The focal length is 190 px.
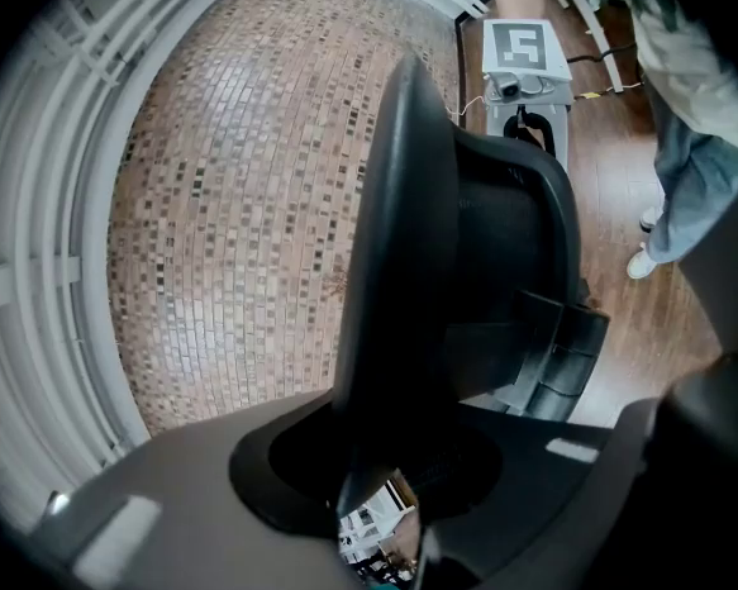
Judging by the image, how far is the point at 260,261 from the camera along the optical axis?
95.5cm

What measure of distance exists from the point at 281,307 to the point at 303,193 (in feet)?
2.187

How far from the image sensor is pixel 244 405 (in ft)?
3.512

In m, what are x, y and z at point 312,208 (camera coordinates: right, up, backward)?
(-0.321, 0.494, -1.004)

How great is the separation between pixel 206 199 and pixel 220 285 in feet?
1.554

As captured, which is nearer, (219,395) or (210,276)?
(210,276)

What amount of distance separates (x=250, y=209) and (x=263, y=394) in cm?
117.2

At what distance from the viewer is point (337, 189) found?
103.4 cm

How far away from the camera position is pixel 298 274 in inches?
41.61

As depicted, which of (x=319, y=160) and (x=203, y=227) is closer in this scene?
(x=203, y=227)

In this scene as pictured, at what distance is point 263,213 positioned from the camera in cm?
90.5

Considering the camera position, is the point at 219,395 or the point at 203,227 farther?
the point at 219,395

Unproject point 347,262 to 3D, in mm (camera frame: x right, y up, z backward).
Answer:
(-133, 201, -1164)

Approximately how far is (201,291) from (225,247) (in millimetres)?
284

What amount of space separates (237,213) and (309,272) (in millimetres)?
520

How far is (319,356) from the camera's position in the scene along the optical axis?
1.228 metres

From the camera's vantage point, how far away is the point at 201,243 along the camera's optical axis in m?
0.799

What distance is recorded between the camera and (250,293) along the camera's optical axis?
0.965 meters

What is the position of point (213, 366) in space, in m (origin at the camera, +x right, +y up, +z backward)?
(-0.966, -0.443, -0.940)

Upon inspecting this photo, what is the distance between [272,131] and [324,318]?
1162 millimetres

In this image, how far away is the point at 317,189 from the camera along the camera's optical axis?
98.9 centimetres
